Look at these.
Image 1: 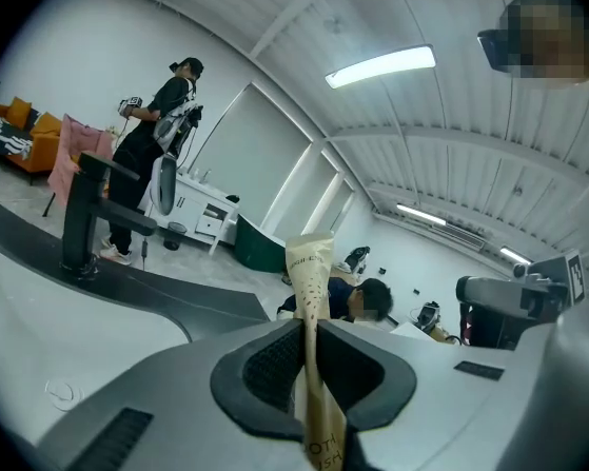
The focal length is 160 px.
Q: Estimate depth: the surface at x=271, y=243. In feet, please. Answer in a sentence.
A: Its depth is about 7.9 ft.
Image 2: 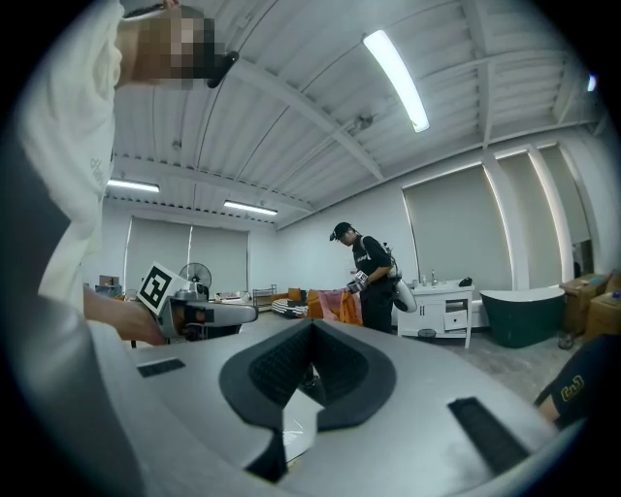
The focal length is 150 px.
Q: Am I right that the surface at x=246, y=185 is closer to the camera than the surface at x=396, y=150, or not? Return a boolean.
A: false
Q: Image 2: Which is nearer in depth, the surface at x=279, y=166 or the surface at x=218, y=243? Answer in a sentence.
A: The surface at x=279, y=166 sits closer.
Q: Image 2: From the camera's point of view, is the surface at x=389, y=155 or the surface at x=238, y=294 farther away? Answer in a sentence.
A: The surface at x=238, y=294 is farther.
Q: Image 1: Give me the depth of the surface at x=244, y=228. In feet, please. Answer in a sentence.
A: I'd say 7.4 ft.
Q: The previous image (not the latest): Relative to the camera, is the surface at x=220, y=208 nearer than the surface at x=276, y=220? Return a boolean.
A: true
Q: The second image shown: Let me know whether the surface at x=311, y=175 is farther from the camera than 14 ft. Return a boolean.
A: false
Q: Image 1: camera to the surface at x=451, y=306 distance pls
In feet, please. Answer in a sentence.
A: Its depth is about 8.7 ft.
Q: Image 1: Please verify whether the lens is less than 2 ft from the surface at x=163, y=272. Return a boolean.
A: false
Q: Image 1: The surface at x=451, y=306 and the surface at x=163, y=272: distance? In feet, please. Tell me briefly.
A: approx 18.1 ft
